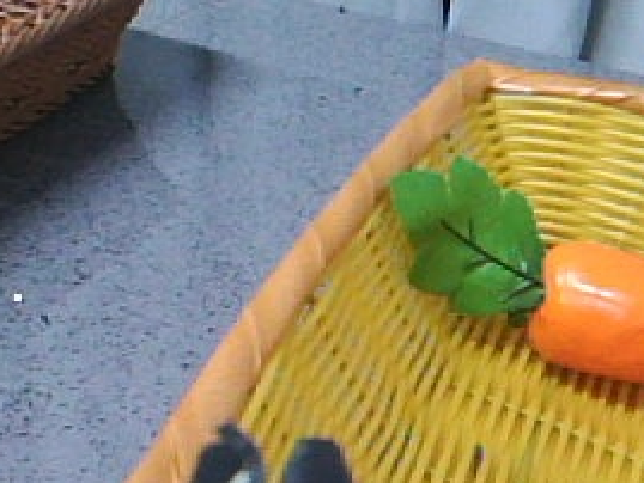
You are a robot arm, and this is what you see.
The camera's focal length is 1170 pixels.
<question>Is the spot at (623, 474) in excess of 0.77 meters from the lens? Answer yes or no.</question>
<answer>no</answer>
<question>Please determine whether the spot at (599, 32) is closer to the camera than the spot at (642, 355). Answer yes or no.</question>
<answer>no</answer>
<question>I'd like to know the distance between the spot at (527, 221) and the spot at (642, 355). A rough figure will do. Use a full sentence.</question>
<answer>A straight line from the spot at (527, 221) to the spot at (642, 355) would be 0.06 meters long.</answer>
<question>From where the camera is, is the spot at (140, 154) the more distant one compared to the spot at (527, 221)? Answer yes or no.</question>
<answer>yes</answer>
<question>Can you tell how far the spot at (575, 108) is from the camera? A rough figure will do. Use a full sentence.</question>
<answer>The range from the camera to the spot at (575, 108) is 0.44 meters.</answer>
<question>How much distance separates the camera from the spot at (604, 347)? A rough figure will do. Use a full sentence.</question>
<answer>The spot at (604, 347) is at a depth of 0.36 meters.</answer>
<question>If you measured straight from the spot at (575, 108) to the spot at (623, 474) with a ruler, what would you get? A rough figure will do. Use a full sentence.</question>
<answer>The segment joining the spot at (575, 108) and the spot at (623, 474) has a length of 0.15 meters.</answer>
